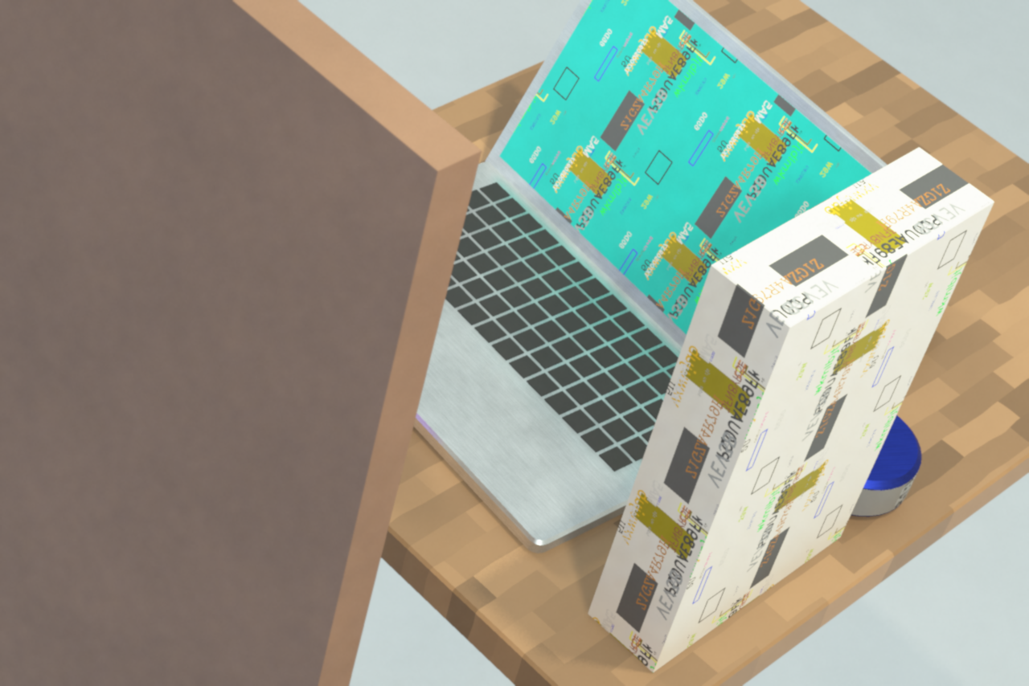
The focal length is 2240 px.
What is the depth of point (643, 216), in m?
1.57
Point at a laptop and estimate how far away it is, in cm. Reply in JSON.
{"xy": [609, 251], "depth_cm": 158.5}
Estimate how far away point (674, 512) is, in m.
1.28
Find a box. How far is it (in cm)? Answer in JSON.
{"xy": [784, 401], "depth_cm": 121.7}
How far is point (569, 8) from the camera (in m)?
3.13
